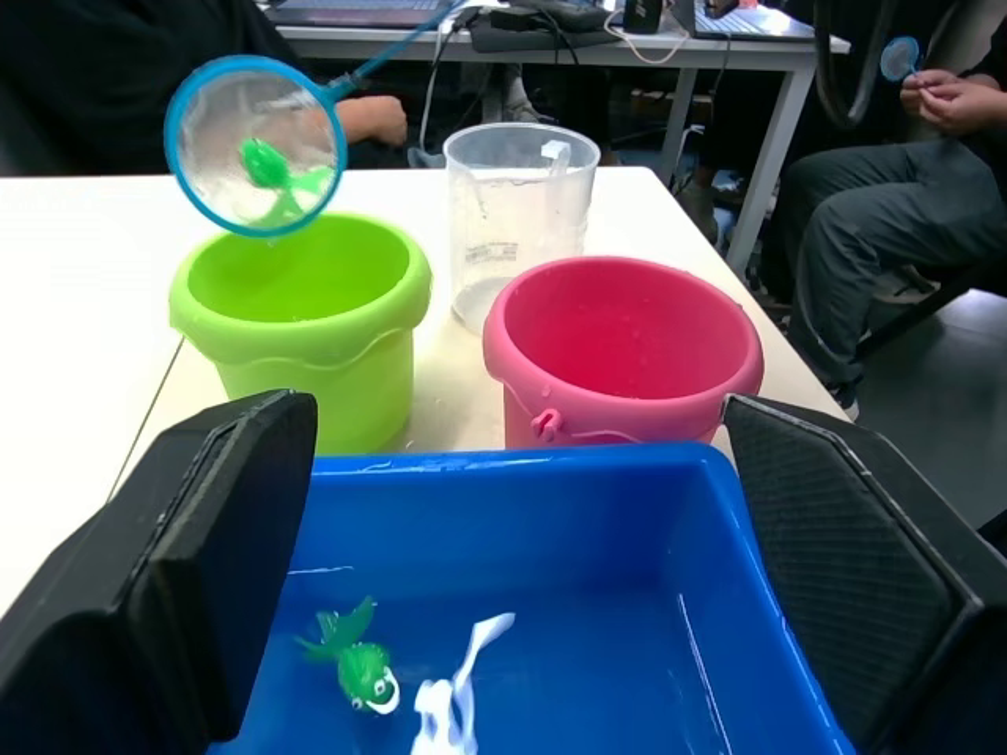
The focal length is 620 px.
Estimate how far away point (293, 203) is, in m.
0.270
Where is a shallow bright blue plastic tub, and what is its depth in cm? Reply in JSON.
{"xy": [649, 644], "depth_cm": 21.8}
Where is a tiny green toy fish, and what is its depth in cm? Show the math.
Location: (368, 683)
Edges: (332, 612), (361, 708)
Size in the image = √((361 - 332)² + (708 - 612)²) = 100 px
Real size ≈ 3.3 cm
Distance = focal length × real size / size in the image = 620 × 3.3 / 100 = 20.5 cm
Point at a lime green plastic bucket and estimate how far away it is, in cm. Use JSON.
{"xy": [317, 291], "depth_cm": 31.9}
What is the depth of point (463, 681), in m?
0.206
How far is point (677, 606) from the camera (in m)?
0.227
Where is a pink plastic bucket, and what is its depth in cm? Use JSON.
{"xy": [609, 349], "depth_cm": 31.2}
